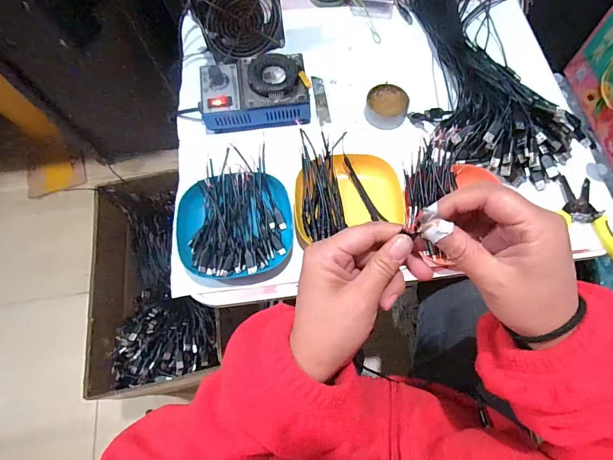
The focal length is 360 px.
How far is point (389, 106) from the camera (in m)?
0.534
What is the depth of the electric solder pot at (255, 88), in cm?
52.2
